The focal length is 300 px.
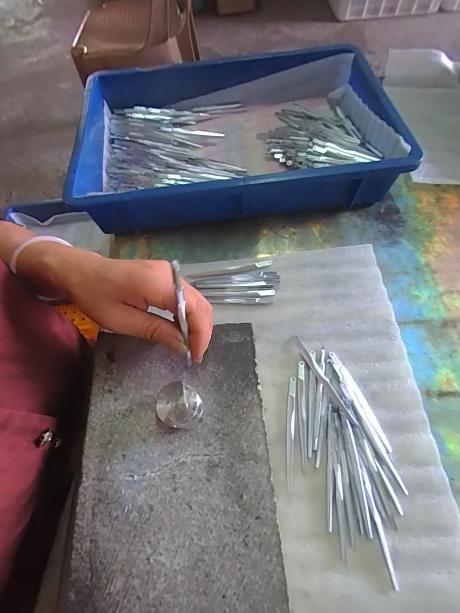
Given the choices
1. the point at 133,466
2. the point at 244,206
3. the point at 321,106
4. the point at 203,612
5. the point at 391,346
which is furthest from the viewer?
the point at 321,106

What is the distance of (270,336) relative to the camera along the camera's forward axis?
0.336 m

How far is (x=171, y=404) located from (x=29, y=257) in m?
0.183

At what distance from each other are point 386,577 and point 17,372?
0.330 metres

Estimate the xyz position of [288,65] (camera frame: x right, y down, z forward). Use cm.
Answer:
(9.4, -38.8, 48.0)

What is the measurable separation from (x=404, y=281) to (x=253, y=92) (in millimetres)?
411

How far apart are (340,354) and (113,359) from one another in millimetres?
232

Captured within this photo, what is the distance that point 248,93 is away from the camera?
20.18 inches

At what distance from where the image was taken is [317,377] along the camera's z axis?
303 mm

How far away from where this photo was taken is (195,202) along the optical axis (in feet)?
1.221

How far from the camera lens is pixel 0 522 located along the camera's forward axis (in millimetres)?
191

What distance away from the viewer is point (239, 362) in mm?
267

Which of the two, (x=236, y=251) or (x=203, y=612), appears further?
(x=236, y=251)

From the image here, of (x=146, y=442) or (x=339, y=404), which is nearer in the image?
(x=146, y=442)

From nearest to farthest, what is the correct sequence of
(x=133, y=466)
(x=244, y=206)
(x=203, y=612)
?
(x=203, y=612) < (x=133, y=466) < (x=244, y=206)

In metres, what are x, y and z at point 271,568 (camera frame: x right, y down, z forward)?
(0.028, 0.177, 0.202)

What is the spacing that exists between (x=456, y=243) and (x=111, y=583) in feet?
1.611

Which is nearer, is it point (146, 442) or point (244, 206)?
point (146, 442)

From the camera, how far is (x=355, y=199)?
15.31 inches

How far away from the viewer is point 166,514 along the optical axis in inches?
8.67

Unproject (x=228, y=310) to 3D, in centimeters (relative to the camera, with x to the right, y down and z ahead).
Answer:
(-0.2, 0.5, 35.6)

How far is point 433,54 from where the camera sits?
51.6 centimetres

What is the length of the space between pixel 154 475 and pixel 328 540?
156 millimetres
